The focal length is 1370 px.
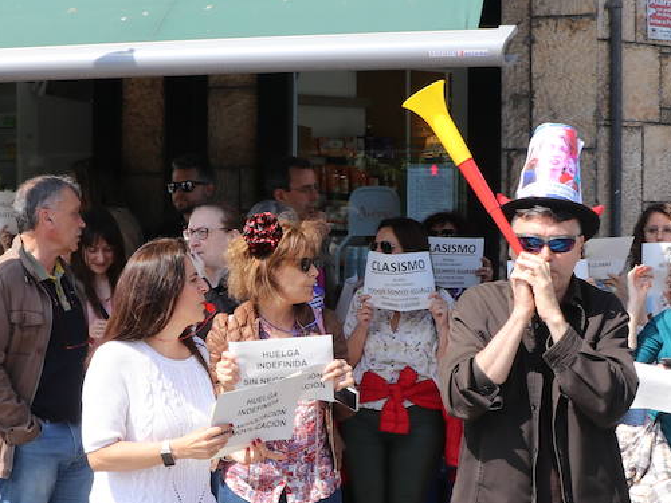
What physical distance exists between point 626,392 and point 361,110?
14.2 feet

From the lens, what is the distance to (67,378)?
5.32m

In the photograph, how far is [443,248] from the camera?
705 cm

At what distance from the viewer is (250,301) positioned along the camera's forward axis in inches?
192

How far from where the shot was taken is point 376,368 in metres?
5.98

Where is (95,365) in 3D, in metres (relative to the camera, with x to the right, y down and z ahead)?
(-0.72, 0.34, 4.08)

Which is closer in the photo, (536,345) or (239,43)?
(536,345)

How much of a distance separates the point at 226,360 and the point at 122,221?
3.08 meters

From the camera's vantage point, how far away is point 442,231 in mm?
7148

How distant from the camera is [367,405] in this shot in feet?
19.5

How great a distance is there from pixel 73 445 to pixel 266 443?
1021 mm

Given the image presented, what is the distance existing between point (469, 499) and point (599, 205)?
12.2ft

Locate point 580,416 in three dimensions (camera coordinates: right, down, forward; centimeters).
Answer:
(66, 46, 393)

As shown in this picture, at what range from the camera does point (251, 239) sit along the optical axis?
4.83 meters

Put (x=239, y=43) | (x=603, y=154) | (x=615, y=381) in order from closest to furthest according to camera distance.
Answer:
(x=615, y=381) → (x=239, y=43) → (x=603, y=154)

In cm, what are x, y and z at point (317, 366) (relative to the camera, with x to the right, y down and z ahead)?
(-6, 36, 436)

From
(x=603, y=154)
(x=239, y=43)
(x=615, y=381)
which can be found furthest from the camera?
(x=603, y=154)

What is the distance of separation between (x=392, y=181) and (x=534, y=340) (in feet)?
13.1

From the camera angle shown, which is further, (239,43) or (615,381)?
(239,43)

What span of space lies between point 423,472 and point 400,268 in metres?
0.93

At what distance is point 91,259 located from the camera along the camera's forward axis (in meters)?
6.17

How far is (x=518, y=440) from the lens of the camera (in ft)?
12.9
